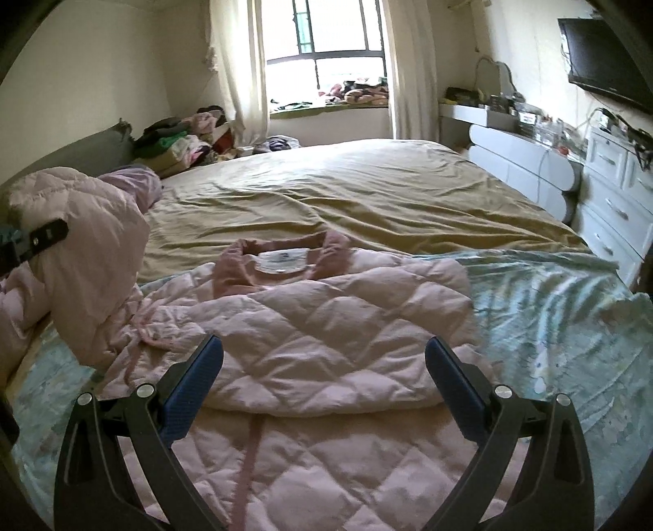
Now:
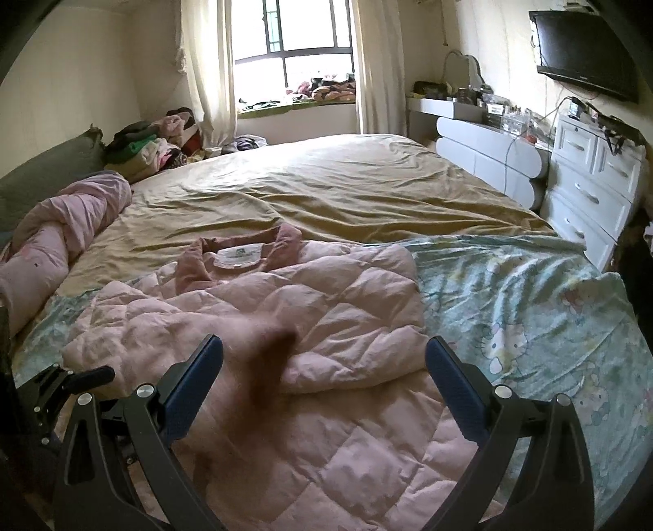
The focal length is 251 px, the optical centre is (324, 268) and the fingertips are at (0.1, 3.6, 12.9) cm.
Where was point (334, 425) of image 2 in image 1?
[389, 446]
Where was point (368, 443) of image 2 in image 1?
[423, 463]
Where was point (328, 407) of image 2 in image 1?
[384, 427]
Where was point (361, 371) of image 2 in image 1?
[421, 391]
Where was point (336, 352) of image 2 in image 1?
[394, 370]
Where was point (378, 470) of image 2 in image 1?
[433, 491]
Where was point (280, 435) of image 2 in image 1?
[335, 457]
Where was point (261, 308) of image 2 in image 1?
[313, 319]
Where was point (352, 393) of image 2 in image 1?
[408, 414]
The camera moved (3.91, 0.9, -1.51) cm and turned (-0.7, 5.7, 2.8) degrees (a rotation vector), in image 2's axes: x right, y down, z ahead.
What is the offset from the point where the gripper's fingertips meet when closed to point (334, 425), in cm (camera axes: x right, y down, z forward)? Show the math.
In image 1: (389, 446)
Lens distortion: too large to triangulate
Depth ≈ 19.7 cm
Right of the camera ≈ 0.9 cm
Down from the camera ≈ 14.4 cm
From the fingertips = (right, down, depth) − fingertips = (0.9, 14.4, 19.7) − (0.1, 3.6, 12.9) = (0.8, 10.8, 6.8) cm
Would the fingertips close on that exact spot? no
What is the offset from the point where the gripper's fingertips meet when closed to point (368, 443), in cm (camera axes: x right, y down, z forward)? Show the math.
In image 1: (423, 463)
Lens distortion: too large to triangulate
Depth ≈ 17.8 cm
Right of the camera ≈ 3.8 cm
Down from the camera ≈ 15.3 cm
From the fingertips = (right, down, depth) − fingertips = (3.8, 15.3, 17.8) − (0.1, 3.6, 12.9) = (3.7, 11.7, 4.9) cm
Would the fingertips close on that exact spot? no
